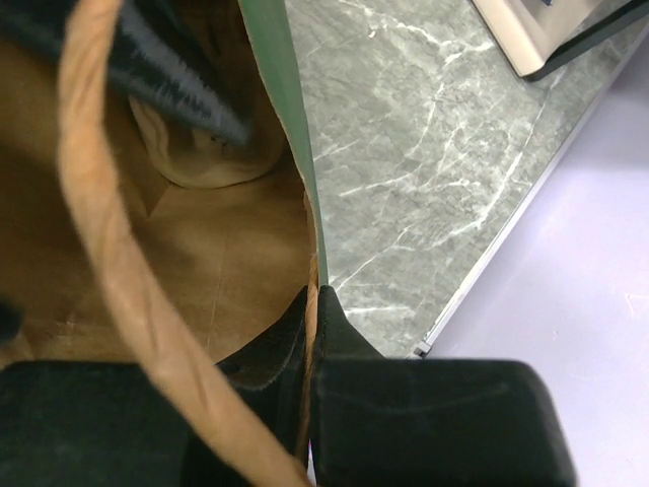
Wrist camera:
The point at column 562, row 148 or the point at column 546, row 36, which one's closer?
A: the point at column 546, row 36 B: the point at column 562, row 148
A
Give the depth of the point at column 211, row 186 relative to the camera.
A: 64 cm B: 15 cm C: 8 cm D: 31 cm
D
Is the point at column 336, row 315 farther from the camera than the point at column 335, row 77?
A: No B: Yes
A
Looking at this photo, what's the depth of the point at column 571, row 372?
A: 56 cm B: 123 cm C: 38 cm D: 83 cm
C
